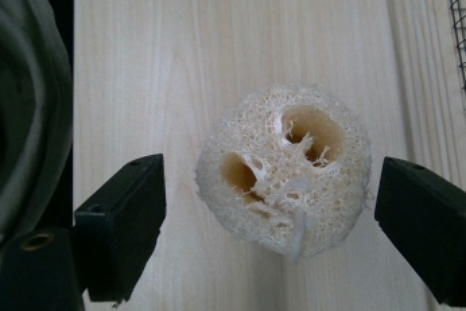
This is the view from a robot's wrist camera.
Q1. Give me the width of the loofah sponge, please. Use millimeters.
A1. Around 58 millimeters

